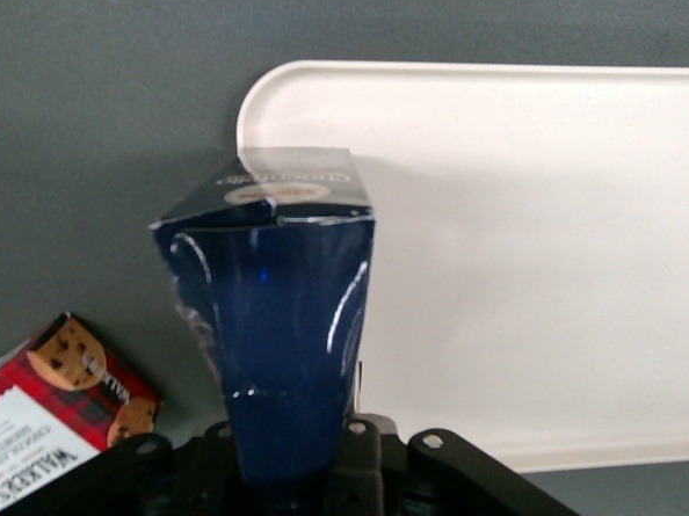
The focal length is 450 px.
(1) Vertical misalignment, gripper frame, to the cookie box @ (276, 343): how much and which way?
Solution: Up 47 mm
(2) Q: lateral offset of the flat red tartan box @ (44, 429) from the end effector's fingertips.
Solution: Left 117 mm
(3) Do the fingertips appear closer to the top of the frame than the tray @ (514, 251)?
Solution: No
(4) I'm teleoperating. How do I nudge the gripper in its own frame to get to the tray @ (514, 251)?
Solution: Right 115 mm, up 33 mm, forward 94 mm
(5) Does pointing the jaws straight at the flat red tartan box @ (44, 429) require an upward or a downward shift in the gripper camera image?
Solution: Down
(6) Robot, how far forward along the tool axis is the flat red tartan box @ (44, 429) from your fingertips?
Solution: 33 mm
